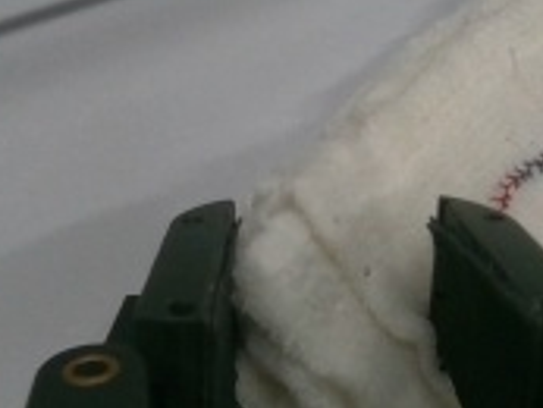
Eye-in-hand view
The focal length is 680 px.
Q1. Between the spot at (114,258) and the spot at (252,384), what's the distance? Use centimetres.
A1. Approx. 3.3 centimetres

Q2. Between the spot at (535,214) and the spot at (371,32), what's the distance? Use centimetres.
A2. Approx. 6.2 centimetres

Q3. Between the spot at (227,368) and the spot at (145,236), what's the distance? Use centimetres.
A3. Approx. 3.9 centimetres

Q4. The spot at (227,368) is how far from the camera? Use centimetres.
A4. Approx. 8.2 centimetres

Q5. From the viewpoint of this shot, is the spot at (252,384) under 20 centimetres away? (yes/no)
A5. Yes

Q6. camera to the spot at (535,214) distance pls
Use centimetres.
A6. Approx. 10.5 centimetres

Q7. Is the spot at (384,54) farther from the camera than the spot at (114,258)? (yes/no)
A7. Yes

